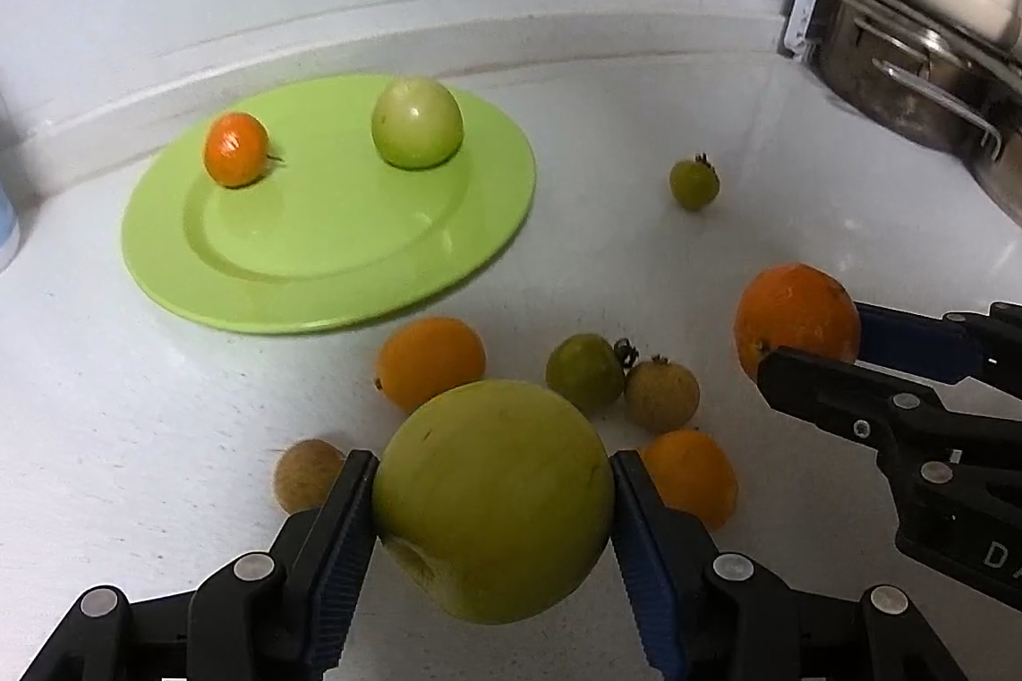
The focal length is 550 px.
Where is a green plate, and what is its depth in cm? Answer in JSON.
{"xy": [338, 262], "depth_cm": 23.8}
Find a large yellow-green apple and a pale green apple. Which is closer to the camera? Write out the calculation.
Large yellow-green apple: pixel (495, 504), depth ≈ 8.9 cm
Pale green apple: pixel (416, 123), depth ≈ 26.4 cm
Comparison: 8.9 < 26.4
Closer: large yellow-green apple
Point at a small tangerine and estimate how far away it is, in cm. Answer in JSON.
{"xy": [237, 148], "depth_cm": 25.3}
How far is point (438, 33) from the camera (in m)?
0.352
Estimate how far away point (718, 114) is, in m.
0.372
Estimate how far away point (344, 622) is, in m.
0.080
